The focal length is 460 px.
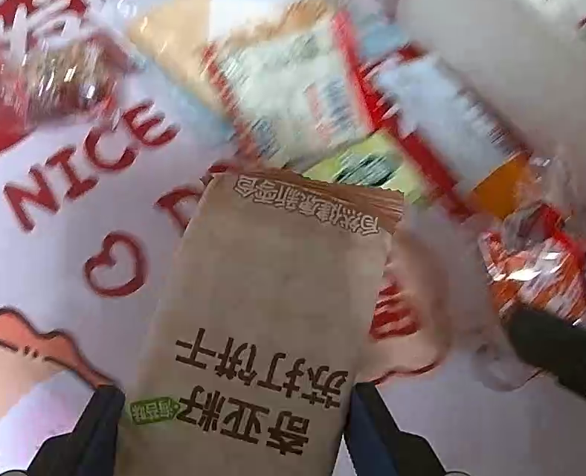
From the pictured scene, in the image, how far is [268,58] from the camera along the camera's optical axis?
20.3 centimetres

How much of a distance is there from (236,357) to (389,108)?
0.639 feet

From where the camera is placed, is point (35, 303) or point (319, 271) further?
point (35, 303)

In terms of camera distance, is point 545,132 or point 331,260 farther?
point 545,132

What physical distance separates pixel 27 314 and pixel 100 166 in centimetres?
8.1

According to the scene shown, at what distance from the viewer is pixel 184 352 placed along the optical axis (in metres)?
0.114

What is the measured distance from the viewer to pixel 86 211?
200 millimetres

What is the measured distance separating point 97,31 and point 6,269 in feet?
0.514

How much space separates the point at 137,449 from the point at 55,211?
0.453 ft

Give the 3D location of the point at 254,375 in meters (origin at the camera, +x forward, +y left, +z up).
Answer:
(0.114, 0.009, -0.035)

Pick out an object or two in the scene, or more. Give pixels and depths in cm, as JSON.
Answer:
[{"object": "brown soda-cracker packet", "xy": [253, 361], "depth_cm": 11.5}]

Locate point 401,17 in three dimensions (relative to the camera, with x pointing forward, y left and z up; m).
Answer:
(0.278, -0.077, 0.148)

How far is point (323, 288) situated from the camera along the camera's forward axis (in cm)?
12.6

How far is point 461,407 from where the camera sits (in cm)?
19.6

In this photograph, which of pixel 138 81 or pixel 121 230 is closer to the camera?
pixel 121 230

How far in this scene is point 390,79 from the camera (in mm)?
257

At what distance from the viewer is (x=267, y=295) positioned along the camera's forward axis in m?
0.125

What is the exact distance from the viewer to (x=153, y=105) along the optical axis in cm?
23.1
